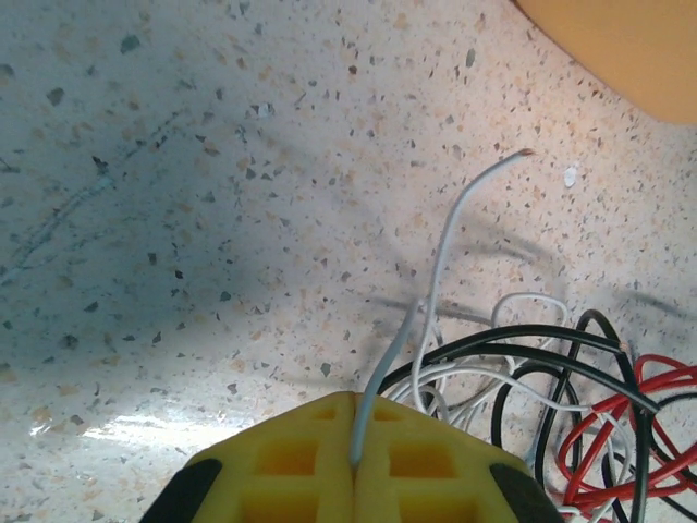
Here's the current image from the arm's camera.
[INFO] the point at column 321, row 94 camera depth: 0.112 metres
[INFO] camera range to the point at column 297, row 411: 0.080 metres
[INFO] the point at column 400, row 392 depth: 0.141 metres
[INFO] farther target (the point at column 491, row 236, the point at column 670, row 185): The point at column 670, row 185
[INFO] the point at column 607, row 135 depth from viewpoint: 0.165 metres
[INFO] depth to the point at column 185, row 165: 0.100 metres
